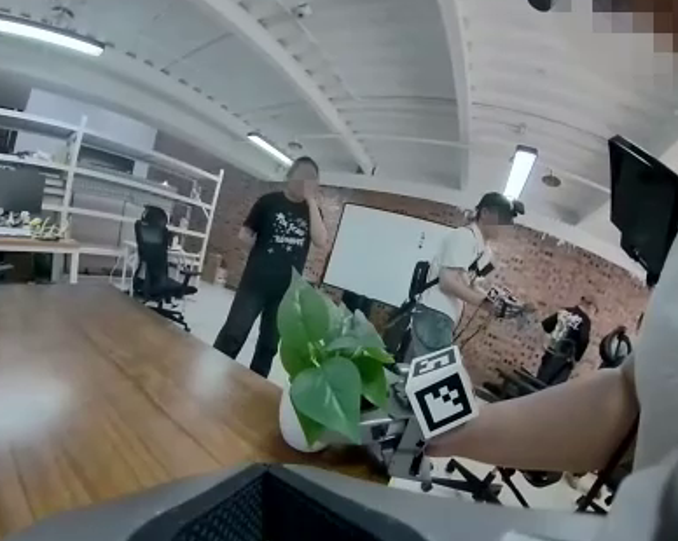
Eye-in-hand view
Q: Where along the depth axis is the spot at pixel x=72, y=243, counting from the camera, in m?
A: Approximately 1.394 m.
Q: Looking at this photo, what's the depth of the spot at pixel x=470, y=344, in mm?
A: Approximately 3881 mm.
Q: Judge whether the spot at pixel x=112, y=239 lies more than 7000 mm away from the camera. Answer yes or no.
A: No.
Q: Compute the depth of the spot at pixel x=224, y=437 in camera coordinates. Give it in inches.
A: Approximately 10.9 in.
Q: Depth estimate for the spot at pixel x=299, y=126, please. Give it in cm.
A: Approximately 399.6 cm.
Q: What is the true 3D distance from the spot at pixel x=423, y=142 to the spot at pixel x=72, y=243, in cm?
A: Approximately 380.3 cm.
